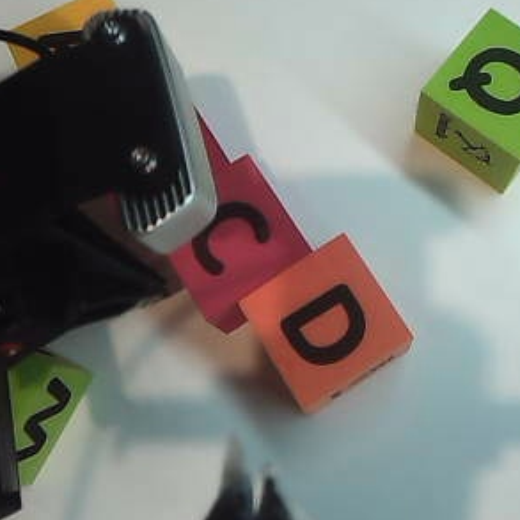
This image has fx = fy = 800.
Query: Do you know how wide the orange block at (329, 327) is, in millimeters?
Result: About 51 mm across.
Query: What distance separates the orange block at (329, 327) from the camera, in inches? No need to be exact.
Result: Maybe 12 in.
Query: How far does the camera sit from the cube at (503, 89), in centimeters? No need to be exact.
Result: Roughly 34 cm.
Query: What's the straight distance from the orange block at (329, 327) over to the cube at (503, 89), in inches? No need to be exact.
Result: Roughly 5 in.
